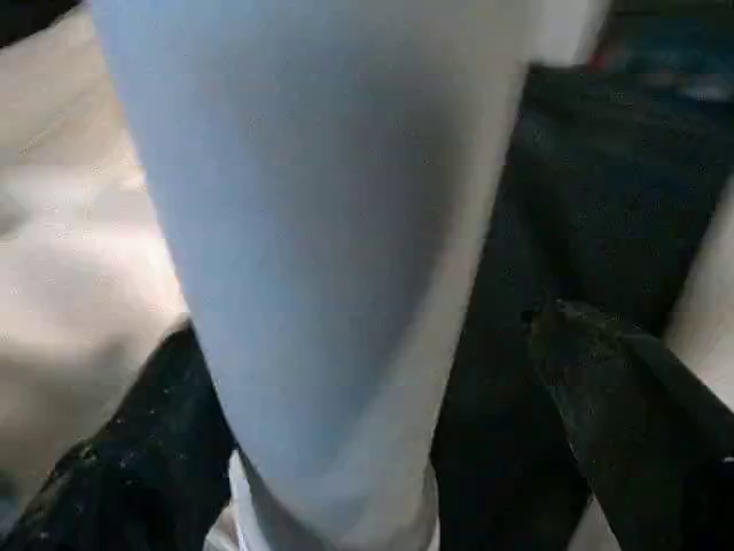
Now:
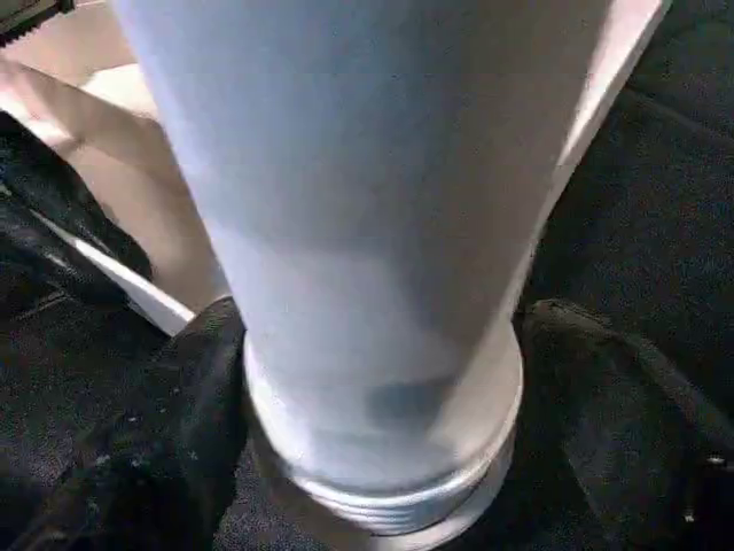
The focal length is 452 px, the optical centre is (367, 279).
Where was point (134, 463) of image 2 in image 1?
on the gripper
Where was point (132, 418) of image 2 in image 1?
on the gripper
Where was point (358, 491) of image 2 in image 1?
out of view
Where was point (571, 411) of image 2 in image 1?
on the gripper
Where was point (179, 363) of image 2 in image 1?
on the gripper
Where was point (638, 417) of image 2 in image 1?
on the gripper
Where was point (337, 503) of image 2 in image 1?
out of view
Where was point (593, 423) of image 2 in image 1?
on the gripper
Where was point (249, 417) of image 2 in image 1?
on the gripper
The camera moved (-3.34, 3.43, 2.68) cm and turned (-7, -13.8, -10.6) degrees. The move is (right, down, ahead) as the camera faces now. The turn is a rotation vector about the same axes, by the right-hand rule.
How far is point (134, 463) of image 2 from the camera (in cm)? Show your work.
Same point in image 1: it moves with the camera, so can't triangulate
Depth ~ 5.8 cm
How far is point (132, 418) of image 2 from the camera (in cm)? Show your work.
Same point in image 1: it moves with the camera, so can't triangulate
Depth ~ 6.2 cm
